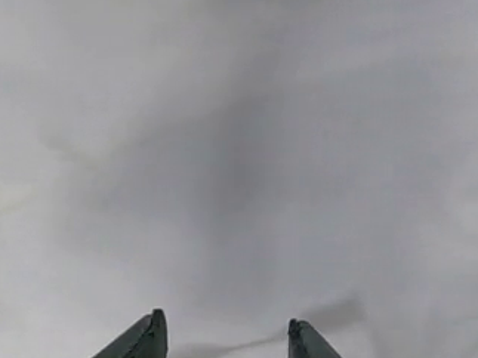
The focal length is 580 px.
[request] Is the gripper lined up with the white cloth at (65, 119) to within 1.6 in?
[reply] No
